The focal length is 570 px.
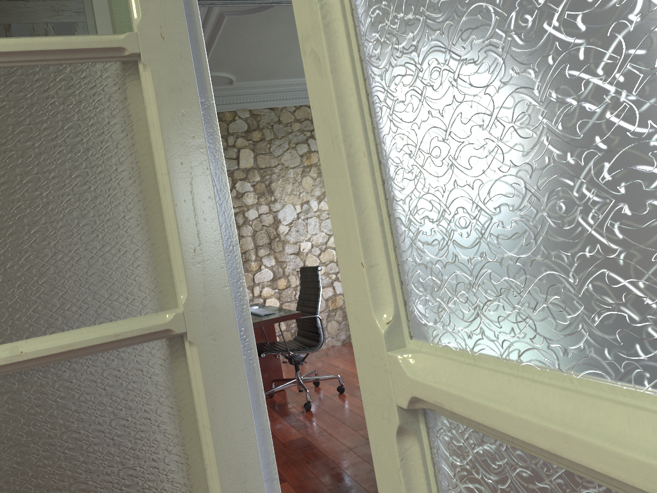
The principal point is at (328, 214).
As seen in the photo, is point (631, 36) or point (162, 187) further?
point (162, 187)

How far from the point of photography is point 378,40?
0.32m

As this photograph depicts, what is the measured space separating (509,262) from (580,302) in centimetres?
4

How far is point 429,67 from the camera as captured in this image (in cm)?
28

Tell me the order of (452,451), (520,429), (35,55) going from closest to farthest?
(520,429)
(452,451)
(35,55)

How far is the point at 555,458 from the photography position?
23 centimetres

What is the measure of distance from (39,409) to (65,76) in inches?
18.9

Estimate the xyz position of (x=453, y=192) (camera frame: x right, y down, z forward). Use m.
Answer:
(0.06, -0.01, 0.27)

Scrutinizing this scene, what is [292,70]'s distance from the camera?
234 inches

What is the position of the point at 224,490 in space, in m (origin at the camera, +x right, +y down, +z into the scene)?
(-0.16, 0.41, 0.85)

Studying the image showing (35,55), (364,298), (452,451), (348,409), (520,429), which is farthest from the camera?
(348,409)

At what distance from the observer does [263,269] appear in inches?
245

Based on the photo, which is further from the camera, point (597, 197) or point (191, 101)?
point (191, 101)

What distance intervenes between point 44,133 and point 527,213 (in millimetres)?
785

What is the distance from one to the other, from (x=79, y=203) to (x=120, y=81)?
7.8 inches

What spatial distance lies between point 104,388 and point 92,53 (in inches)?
19.5

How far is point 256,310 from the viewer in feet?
15.2

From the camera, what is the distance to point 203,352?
861 millimetres

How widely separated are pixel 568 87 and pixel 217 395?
2.55ft

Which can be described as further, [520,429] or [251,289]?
[251,289]

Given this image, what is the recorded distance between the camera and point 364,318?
1.18 feet

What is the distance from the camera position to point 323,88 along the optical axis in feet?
1.20

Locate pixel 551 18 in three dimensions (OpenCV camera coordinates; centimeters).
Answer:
(8, -7, 20)
